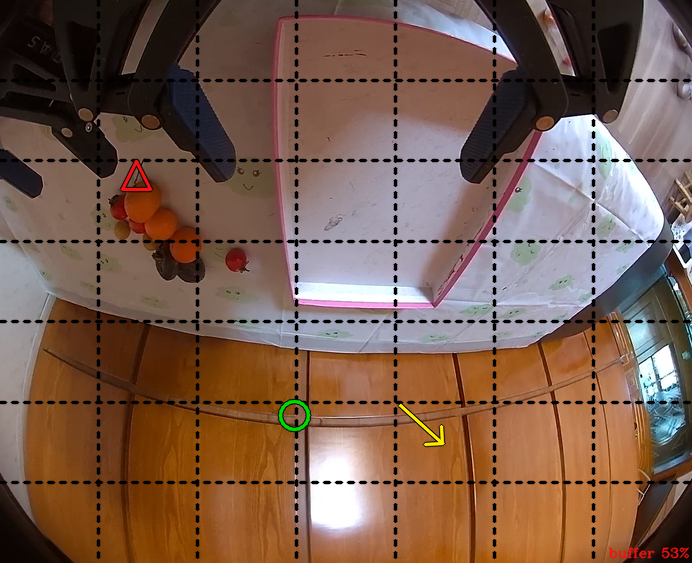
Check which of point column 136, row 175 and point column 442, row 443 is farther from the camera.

point column 442, row 443

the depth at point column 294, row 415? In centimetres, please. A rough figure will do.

~50 cm

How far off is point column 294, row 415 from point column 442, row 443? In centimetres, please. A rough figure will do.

~34 cm

